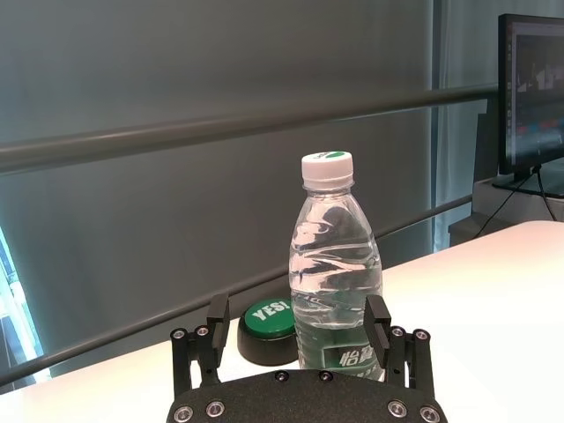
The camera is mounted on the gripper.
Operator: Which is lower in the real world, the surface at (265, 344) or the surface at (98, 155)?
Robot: the surface at (265, 344)
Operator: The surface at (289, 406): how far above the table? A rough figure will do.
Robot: 18 cm
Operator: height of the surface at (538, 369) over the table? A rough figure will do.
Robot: 0 cm
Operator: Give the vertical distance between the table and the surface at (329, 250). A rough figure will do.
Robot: 17 cm
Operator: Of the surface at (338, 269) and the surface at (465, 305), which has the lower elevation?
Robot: the surface at (465, 305)
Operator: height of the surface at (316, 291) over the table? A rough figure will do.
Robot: 14 cm
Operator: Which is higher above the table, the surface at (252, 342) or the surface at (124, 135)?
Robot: the surface at (124, 135)
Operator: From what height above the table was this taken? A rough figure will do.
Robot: 26 cm
